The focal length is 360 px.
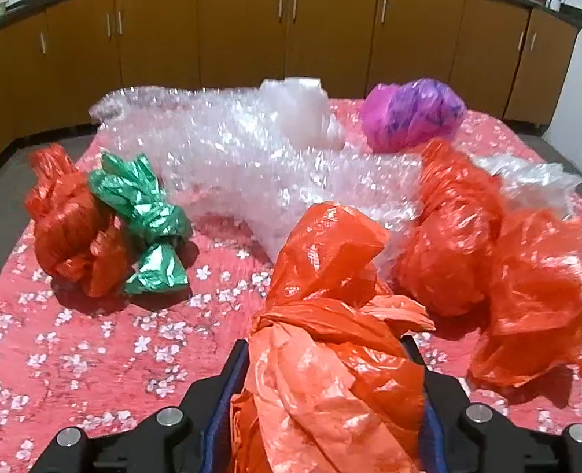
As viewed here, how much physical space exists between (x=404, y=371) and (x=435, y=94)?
0.673 ft

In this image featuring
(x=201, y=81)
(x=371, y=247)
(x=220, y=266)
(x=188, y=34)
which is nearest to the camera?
(x=371, y=247)

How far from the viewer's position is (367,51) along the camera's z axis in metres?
1.40

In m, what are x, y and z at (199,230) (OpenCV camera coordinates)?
(-0.061, -0.004, 0.233)

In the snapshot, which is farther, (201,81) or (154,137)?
(201,81)

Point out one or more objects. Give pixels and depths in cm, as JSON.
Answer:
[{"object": "orange bag", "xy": [327, 436], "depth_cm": 7.0}, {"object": "tabletop", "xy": [96, 344], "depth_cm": 16.3}]

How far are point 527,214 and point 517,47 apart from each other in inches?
71.08

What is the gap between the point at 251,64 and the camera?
4.674 feet

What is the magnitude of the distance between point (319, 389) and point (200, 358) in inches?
3.91

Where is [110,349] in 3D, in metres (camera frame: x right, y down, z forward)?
(-0.095, 0.056, 0.161)

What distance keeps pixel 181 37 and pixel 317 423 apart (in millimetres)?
1596

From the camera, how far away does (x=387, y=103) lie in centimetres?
25.0

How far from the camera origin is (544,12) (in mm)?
1171

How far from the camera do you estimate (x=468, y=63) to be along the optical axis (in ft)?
4.64

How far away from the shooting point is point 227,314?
18.1cm

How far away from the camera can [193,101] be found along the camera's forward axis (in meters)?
0.22

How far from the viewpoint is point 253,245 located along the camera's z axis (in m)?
0.22

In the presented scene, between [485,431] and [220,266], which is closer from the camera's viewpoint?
[485,431]
